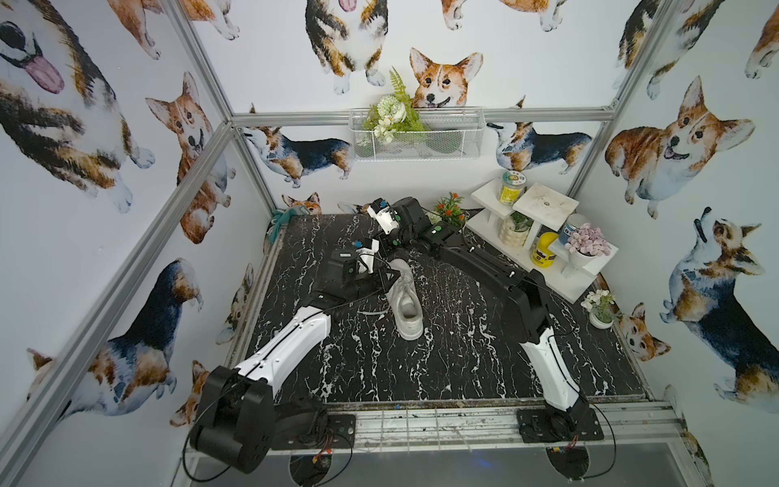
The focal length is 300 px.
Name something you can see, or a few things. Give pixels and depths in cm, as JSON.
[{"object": "white sneaker", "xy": [404, 295], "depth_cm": 89.9}, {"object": "white wire basket", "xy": [463, 136], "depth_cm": 87.0}, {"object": "white green artificial flowers", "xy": [394, 113], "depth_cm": 79.2}, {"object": "teal cloth", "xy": [280, 216], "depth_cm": 120.7}, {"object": "pink flowers white pot", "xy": [588, 242], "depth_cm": 80.4}, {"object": "blue white can", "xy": [573, 222], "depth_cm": 87.2}]
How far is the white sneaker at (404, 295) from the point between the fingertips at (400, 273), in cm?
10.8
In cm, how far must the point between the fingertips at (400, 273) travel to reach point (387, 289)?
10.7
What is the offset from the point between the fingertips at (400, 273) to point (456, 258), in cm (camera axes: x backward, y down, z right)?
18.1, -5.2, 12.4
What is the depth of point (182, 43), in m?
0.762
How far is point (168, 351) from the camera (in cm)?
68.8
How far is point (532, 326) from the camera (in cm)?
58.3
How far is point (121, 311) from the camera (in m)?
0.540
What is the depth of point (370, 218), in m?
1.226
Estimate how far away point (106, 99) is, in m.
0.555
